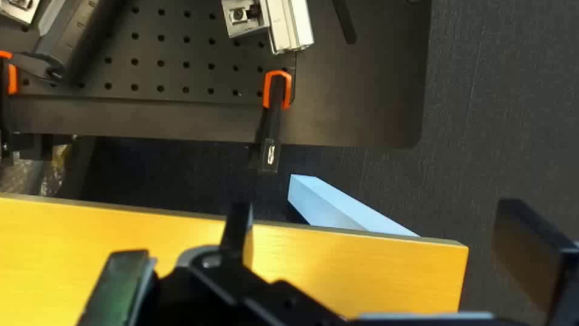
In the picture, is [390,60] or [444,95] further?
[444,95]

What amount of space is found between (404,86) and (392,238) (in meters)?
0.180

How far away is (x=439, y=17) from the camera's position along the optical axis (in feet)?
4.400

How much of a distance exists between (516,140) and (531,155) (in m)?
0.074

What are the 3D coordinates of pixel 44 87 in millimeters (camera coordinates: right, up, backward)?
(-244, 75, -450)

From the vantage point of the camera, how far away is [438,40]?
53.02 inches

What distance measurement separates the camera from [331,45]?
1.641 feet

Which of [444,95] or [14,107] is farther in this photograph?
[444,95]

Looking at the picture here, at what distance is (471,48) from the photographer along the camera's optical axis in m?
1.365

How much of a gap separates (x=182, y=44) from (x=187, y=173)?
0.816 m

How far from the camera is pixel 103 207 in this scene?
0.481 m

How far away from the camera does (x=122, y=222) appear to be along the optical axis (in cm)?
47.8

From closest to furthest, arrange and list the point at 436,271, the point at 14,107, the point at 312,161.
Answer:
the point at 14,107
the point at 436,271
the point at 312,161

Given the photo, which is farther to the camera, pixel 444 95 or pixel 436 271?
pixel 444 95

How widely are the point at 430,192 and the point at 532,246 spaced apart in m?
1.304

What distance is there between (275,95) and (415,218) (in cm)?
102.3

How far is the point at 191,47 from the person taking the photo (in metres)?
0.471

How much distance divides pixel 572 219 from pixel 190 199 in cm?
123.7

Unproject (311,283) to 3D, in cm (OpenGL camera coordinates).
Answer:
(2.6, -14.0, -51.6)

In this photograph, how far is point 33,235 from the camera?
46.5 cm

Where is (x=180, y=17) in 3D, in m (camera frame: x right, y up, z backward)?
(-0.112, 0.151, -0.467)

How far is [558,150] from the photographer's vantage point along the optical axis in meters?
1.439

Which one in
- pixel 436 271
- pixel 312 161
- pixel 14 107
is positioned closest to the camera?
pixel 14 107
